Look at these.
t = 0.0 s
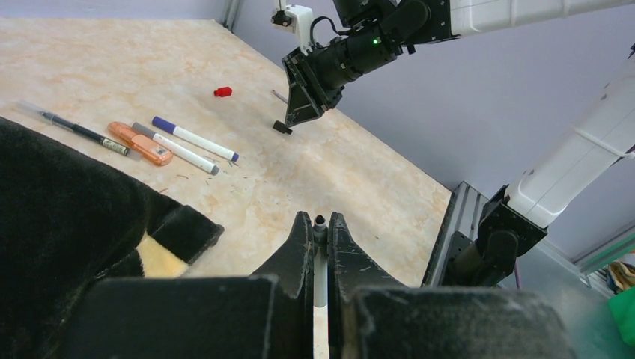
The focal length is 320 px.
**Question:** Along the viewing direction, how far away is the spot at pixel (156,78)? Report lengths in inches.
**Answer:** 20.4 inches

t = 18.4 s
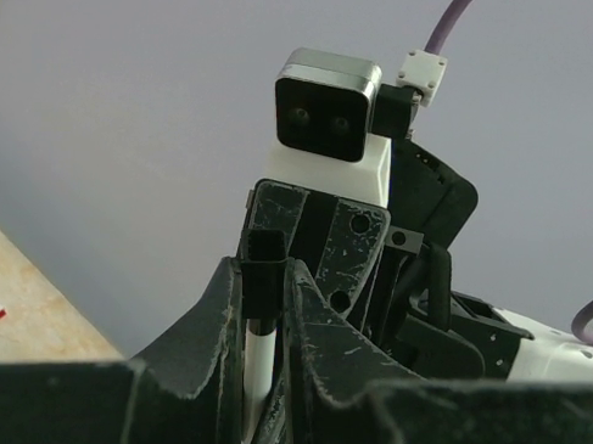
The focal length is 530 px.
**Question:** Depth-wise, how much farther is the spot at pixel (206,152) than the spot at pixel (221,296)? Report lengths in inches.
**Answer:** 21.8 inches

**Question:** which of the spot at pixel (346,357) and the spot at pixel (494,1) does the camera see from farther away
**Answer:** The spot at pixel (494,1)

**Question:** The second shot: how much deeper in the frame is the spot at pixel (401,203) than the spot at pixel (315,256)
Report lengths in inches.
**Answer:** 3.2 inches

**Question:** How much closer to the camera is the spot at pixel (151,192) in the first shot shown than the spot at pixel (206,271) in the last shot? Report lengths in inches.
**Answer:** 16.3 inches

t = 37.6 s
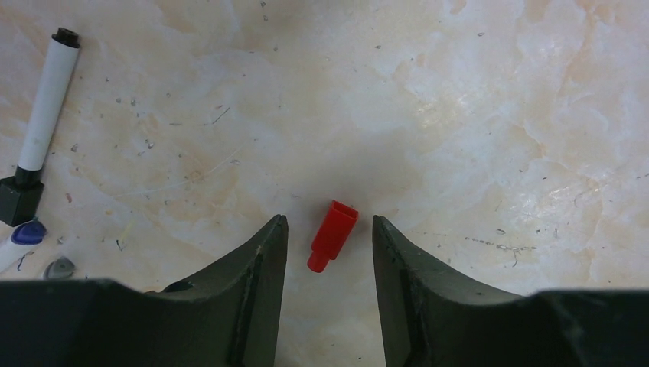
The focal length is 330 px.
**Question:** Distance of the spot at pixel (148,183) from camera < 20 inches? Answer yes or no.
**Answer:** Yes

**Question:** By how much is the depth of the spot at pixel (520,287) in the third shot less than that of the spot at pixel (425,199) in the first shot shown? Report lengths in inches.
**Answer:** 18.2 inches

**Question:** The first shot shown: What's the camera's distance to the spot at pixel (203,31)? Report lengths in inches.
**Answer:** 28.5 inches

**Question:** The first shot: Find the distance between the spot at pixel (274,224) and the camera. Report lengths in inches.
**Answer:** 16.1 inches

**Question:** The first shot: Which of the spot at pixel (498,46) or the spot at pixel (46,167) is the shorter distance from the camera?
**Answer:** The spot at pixel (46,167)

